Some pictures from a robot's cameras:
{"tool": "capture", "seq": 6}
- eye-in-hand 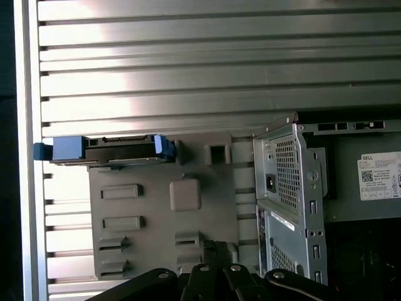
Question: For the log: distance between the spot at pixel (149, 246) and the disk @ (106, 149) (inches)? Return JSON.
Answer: {"value_in": 7.9}

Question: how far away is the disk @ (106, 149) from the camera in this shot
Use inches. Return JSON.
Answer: {"value_in": 8.8}

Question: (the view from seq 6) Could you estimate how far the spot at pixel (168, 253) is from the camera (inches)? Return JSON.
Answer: {"value_in": 14.5}

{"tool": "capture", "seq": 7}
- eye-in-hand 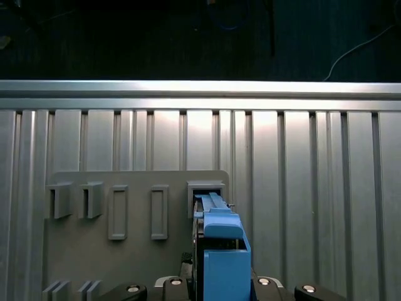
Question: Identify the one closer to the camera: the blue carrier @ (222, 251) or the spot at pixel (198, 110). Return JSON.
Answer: {"value": "blue carrier @ (222, 251)"}

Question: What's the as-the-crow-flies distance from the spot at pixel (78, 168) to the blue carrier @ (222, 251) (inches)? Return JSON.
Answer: {"value_in": 9.5}

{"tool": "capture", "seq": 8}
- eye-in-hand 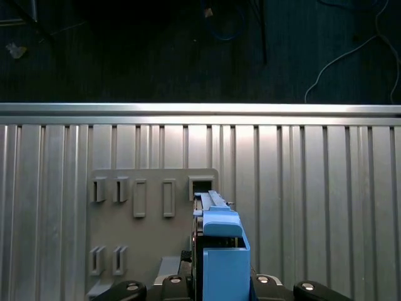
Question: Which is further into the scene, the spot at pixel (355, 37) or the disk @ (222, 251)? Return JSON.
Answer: {"value": "spot at pixel (355, 37)"}

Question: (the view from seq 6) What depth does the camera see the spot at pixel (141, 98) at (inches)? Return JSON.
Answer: {"value_in": 15.0}

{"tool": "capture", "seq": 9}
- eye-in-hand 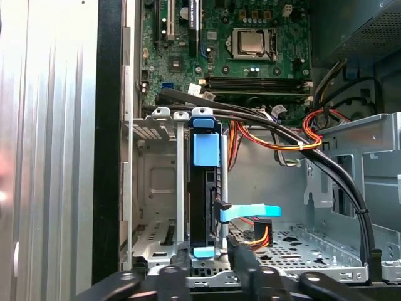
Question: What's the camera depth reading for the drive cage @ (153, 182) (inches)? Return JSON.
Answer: {"value_in": 13.8}

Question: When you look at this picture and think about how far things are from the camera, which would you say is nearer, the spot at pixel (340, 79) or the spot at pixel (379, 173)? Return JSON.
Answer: {"value": "spot at pixel (379, 173)"}

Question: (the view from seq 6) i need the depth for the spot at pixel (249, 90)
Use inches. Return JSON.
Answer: {"value_in": 15.2}

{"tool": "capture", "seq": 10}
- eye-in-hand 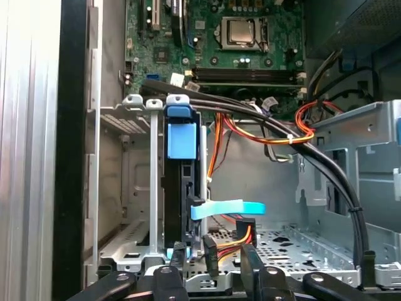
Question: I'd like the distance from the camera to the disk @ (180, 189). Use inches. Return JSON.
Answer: {"value_in": 7.4}

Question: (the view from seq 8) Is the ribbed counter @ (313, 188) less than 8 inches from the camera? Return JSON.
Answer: {"value": false}

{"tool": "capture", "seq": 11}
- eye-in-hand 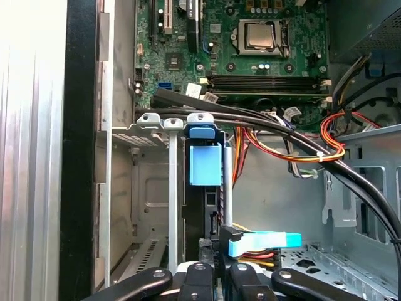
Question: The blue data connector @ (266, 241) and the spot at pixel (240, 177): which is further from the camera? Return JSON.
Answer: {"value": "spot at pixel (240, 177)"}

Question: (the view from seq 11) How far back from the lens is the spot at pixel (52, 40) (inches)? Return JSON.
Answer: {"value_in": 12.8}

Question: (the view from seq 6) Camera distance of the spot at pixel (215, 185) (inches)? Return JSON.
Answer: {"value_in": 14.7}

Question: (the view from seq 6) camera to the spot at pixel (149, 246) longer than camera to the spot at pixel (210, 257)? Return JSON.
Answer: {"value": true}

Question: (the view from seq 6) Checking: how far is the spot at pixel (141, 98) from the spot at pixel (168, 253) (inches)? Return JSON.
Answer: {"value_in": 9.4}

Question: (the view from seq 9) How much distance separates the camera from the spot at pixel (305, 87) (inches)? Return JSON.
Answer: {"value_in": 13.6}

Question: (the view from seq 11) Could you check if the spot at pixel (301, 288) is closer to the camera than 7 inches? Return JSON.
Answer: {"value": true}

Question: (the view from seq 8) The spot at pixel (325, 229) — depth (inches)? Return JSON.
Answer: {"value_in": 16.3}

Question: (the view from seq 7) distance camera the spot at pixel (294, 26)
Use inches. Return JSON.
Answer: {"value_in": 44.1}

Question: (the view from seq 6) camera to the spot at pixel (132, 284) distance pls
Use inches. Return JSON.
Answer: {"value_in": 3.7}

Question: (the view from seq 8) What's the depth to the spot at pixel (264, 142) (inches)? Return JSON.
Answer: {"value_in": 16.4}

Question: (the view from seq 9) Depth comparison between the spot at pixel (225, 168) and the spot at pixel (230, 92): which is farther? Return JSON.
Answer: {"value": "spot at pixel (230, 92)"}

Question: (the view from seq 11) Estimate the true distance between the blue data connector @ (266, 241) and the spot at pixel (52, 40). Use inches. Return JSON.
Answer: {"value_in": 14.2}

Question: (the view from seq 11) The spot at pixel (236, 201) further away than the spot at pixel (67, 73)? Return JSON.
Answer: {"value": true}

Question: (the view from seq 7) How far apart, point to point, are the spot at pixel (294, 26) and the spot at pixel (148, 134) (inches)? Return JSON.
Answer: {"value_in": 43.7}

